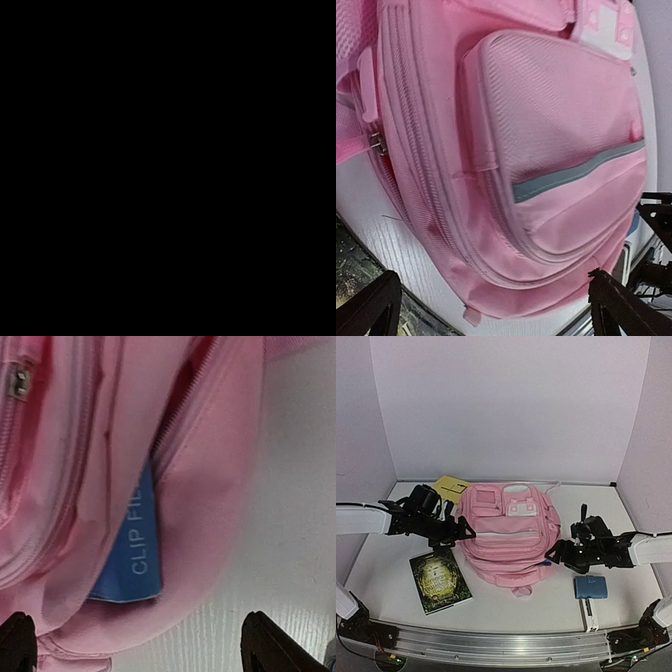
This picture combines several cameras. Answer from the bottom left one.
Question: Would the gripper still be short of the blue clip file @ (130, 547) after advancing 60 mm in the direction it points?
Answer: Nope

